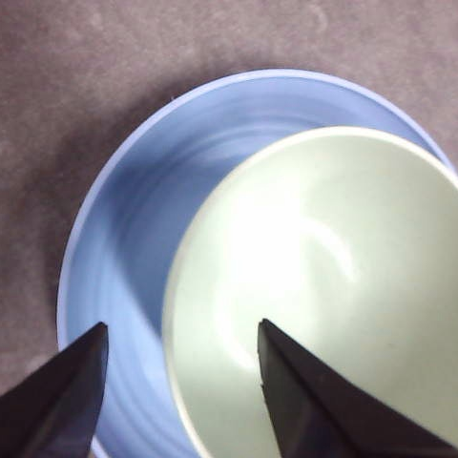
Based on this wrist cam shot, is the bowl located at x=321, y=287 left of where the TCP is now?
No.

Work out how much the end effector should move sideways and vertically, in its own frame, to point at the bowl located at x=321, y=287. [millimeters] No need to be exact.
The gripper should go 65mm right and 29mm down.

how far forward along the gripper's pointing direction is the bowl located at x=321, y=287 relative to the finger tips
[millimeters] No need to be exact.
That'd be 82mm.

